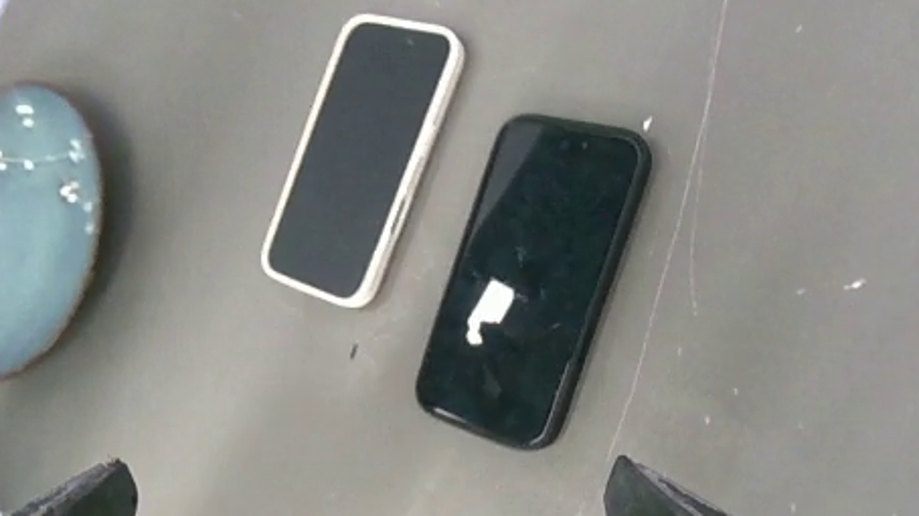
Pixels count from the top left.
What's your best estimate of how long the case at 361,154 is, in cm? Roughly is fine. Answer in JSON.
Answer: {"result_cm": 15}
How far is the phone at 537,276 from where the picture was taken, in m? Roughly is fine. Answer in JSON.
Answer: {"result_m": 0.37}
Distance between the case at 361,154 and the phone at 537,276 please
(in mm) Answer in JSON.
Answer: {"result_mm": 122}
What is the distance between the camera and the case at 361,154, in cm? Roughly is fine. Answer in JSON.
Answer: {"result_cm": 42}
